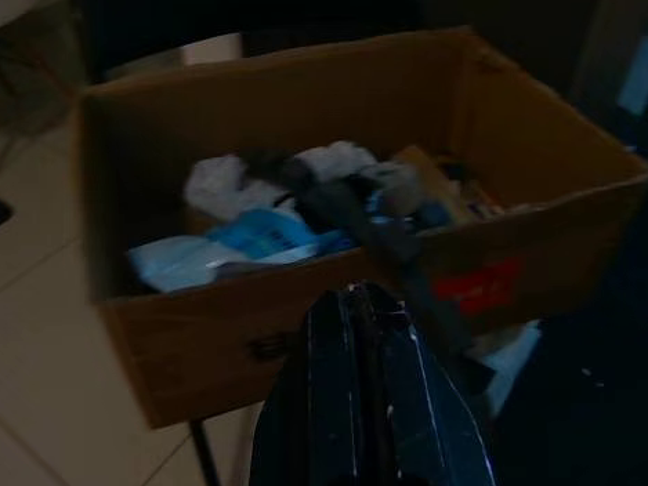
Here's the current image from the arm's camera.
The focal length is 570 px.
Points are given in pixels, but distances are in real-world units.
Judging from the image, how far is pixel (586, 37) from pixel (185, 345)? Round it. roughly 60 centimeters
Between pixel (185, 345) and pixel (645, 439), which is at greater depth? pixel (645, 439)
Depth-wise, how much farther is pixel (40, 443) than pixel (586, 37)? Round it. roughly 24 centimeters
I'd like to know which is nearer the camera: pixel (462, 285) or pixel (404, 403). pixel (404, 403)
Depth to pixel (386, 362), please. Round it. roughly 8 centimeters
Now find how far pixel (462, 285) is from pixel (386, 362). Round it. roughly 40 centimeters
